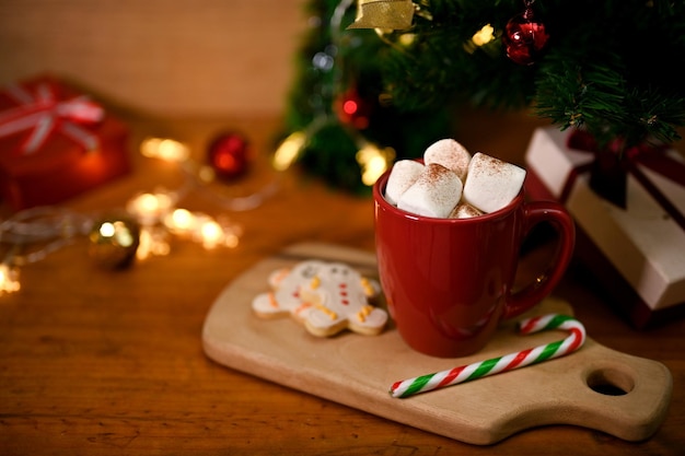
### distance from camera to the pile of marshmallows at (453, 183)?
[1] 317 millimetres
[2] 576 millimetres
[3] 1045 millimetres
[2] 576 millimetres

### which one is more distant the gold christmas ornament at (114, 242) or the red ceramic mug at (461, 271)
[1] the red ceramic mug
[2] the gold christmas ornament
[2] the gold christmas ornament

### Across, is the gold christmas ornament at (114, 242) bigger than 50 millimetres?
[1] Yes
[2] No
[2] No

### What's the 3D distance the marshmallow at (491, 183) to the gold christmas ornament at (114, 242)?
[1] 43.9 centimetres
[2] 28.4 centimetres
[2] 28.4 centimetres

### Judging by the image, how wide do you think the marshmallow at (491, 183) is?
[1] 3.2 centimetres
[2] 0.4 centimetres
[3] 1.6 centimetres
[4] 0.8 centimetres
[1] 3.2 centimetres

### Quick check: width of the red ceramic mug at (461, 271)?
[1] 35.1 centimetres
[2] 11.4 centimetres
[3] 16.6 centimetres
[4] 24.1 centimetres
[2] 11.4 centimetres

